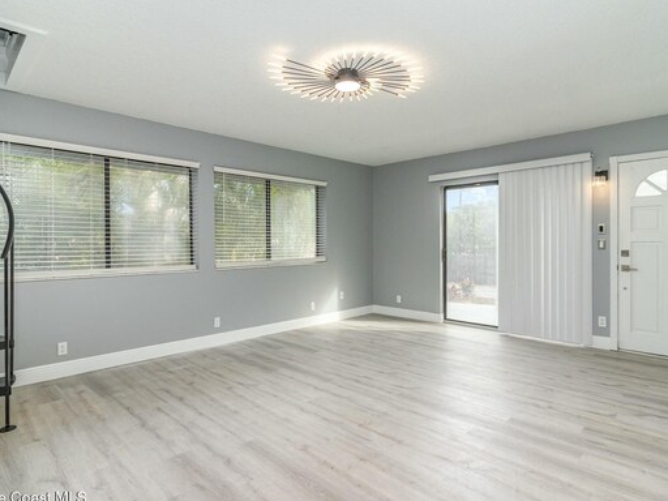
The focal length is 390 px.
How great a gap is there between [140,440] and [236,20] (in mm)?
2770

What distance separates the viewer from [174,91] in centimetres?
346

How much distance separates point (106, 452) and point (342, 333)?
3.49 meters

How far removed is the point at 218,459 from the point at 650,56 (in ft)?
13.6

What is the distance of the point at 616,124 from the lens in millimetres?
4631

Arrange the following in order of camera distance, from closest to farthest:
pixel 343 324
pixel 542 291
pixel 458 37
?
1. pixel 458 37
2. pixel 542 291
3. pixel 343 324

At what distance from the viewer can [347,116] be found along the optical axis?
13.9 ft

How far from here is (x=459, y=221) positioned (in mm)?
6111

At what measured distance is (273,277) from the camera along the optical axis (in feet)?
18.1

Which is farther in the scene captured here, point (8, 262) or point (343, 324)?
point (343, 324)

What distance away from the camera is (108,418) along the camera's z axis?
2.86m

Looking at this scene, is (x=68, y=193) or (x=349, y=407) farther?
(x=68, y=193)

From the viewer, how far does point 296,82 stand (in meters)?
3.27

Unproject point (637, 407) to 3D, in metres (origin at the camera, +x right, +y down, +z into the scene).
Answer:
(2.35, 1.22, 3.07)

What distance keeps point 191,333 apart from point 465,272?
4095mm

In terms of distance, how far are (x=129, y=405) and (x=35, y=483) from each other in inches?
39.2

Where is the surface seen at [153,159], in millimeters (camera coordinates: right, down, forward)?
(-2032, -1020, 4270)

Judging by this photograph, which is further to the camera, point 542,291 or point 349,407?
point 542,291

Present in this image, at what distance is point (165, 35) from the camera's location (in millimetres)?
2525

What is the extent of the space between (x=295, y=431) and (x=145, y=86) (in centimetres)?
310

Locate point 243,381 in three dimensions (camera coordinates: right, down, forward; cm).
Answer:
(-86, 123, 362)

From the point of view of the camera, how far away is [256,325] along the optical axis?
5312 mm

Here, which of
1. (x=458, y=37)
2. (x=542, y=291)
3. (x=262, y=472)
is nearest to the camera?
(x=262, y=472)
